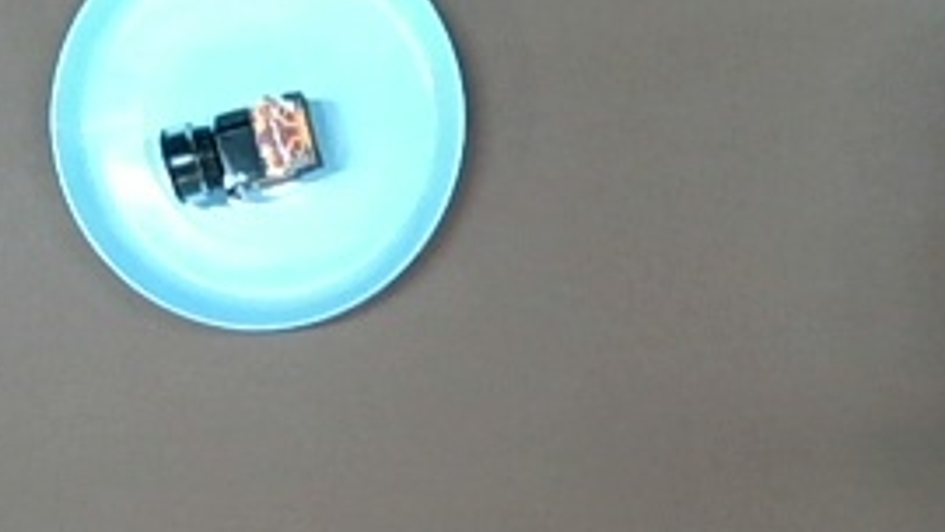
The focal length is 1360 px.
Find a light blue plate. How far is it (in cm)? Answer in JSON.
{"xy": [250, 5], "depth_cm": 60.9}
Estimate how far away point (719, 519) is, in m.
0.630
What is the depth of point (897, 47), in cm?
60.6
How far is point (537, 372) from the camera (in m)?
0.627
